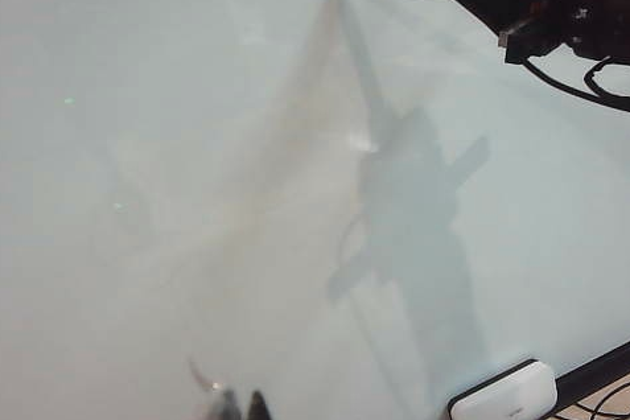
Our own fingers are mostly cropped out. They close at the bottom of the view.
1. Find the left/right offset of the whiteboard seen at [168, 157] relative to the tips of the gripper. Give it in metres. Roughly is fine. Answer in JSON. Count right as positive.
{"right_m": -0.11}
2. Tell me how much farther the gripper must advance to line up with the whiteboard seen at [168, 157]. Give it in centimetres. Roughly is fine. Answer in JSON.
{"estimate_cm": 40}
